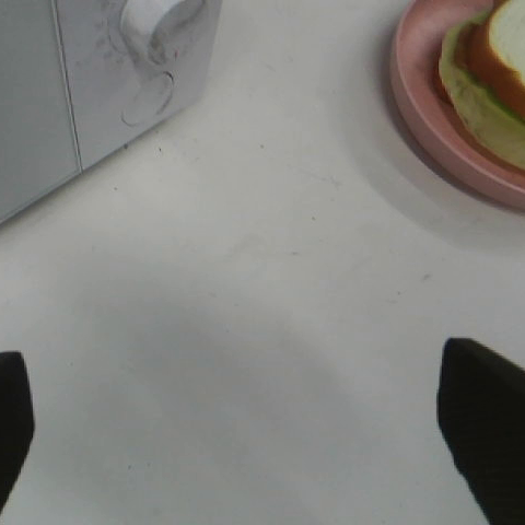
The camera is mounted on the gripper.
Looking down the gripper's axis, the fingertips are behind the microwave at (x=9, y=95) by 0.128 m.
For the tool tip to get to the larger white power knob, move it 0.028 m left, 0.074 m up and 0.146 m forward.
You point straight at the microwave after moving 0.088 m left and 0.048 m up.
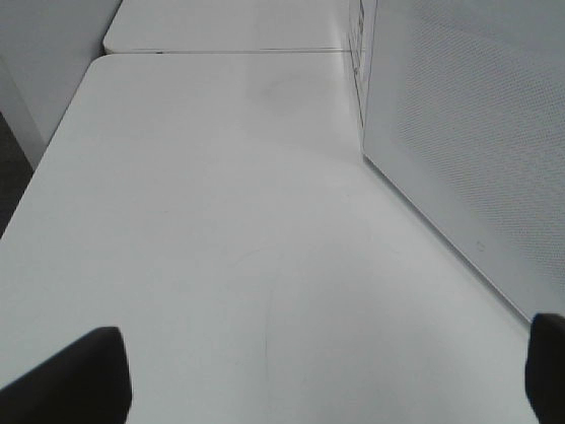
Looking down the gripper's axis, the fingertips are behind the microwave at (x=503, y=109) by 0.250 m.
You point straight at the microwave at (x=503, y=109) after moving 0.129 m right and 0.021 m up.
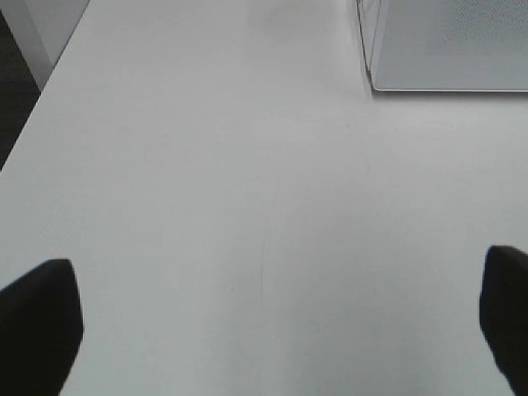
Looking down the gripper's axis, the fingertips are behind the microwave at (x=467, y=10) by 0.366 m.
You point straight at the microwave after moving 0.176 m right and 0.030 m up.
